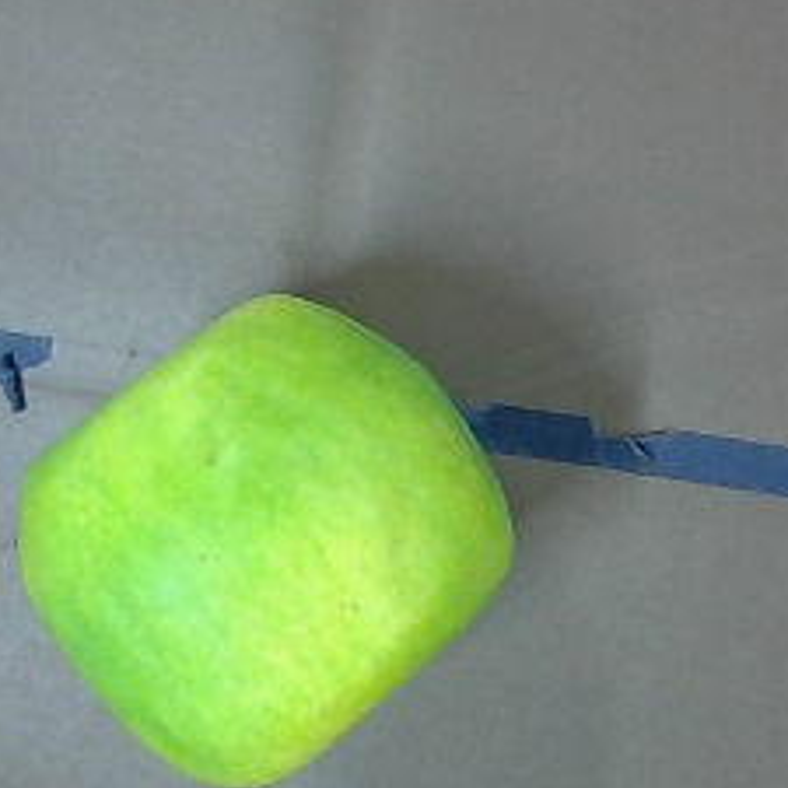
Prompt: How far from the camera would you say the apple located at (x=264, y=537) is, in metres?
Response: approximately 0.260 metres

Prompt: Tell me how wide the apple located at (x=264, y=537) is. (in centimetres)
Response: approximately 7.6 centimetres

